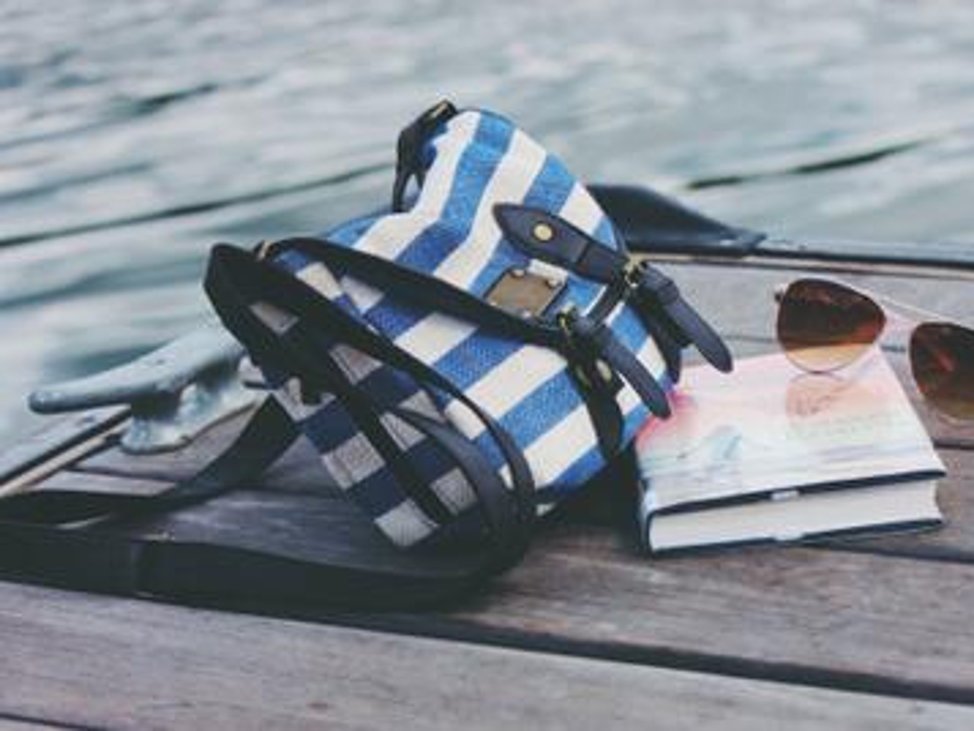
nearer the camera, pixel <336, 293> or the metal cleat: pixel <336, 293>
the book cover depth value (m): 1.26
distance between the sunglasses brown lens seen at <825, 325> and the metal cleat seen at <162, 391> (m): 0.40
